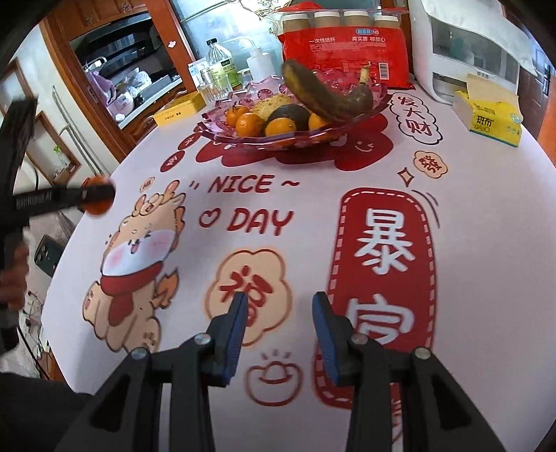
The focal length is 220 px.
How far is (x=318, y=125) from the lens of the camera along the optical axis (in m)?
0.22

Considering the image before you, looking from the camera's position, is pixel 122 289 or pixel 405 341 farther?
pixel 122 289

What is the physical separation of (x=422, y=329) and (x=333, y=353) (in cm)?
11.3

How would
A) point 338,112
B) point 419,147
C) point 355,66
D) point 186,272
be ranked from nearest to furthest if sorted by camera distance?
point 338,112, point 186,272, point 419,147, point 355,66

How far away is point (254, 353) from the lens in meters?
0.15

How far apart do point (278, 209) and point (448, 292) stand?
187 mm

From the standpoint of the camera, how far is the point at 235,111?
0.29 m

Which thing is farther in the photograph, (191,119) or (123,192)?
(191,119)

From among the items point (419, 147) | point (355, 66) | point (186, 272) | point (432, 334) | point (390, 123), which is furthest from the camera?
point (355, 66)

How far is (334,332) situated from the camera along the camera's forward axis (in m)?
0.08

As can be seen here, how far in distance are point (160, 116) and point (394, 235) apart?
2.355ft

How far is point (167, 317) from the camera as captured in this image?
186 mm

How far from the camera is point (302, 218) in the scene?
21.8cm

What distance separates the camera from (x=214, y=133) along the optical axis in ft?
0.84

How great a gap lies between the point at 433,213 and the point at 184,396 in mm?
241

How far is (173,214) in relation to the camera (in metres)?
0.28

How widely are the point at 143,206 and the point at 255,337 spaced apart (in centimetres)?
29.2

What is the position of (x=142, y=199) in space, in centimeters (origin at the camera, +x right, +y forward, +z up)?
(-24.3, 33.4, 5.2)

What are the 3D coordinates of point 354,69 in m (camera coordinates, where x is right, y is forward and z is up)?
(0.161, 0.354, 0.339)

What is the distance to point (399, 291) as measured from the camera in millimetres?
150

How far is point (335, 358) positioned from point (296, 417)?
0.338 ft

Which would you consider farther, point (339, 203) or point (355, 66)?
point (355, 66)

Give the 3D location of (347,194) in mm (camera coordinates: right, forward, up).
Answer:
(74, 221, 34)
